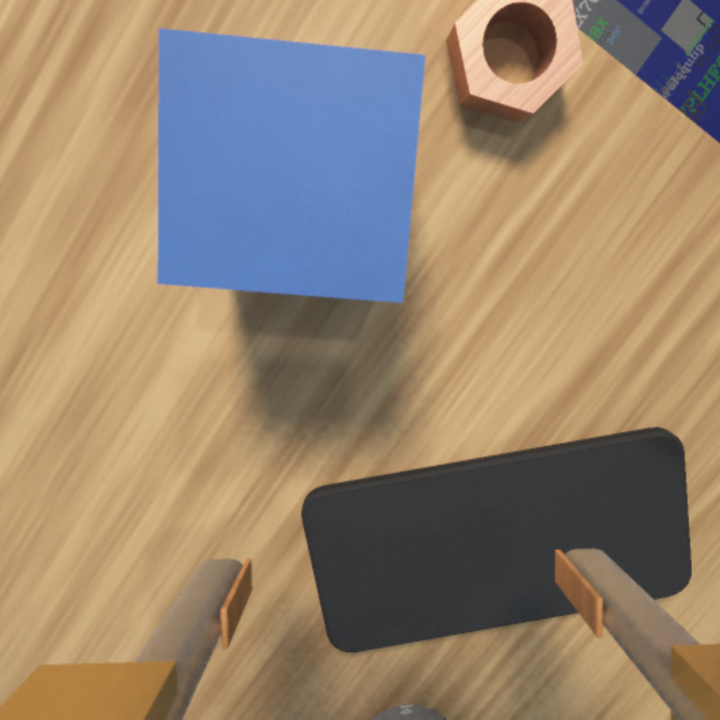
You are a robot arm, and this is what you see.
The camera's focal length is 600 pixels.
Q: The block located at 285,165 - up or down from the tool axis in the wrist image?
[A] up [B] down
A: A
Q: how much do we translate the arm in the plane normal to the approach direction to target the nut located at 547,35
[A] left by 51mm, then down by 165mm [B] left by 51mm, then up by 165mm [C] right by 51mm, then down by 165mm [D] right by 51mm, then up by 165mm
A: D
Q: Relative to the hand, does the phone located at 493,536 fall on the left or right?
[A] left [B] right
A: B
